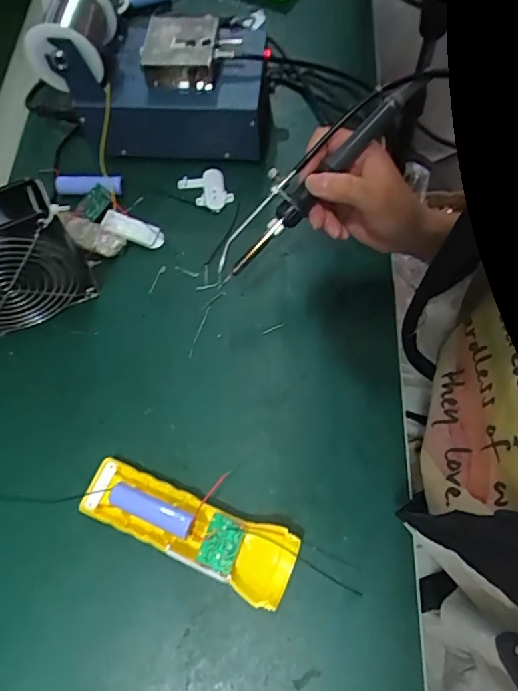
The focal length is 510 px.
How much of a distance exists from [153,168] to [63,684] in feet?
1.477

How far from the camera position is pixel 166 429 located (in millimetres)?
422

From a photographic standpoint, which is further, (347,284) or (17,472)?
(347,284)

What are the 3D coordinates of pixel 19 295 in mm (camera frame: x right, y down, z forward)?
(-200, -41, 422)

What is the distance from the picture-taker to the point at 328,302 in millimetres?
455

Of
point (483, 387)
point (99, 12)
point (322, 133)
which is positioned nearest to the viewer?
point (483, 387)

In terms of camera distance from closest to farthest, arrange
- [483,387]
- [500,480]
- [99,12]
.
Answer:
[500,480] → [483,387] → [99,12]

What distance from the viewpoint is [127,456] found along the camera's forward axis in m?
0.413

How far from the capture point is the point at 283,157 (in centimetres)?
52.2

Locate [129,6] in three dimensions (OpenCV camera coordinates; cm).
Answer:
(-14.2, -37.2, 55.5)

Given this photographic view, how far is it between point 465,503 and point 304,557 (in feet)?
0.403

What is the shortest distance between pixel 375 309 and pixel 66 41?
341 millimetres

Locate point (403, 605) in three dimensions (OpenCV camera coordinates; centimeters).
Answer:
(10.2, 18.3, 35.8)

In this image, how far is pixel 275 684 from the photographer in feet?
1.135

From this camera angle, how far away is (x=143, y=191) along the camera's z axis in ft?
1.677

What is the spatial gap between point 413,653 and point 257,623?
0.356 feet

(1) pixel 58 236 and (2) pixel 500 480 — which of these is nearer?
(2) pixel 500 480

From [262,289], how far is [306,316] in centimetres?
4.9

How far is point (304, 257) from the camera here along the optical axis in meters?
0.463

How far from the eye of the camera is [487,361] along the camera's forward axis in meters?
0.338

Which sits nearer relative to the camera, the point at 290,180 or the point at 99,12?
the point at 290,180

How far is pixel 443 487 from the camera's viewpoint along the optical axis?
1.140 ft

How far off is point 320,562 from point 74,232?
368 mm
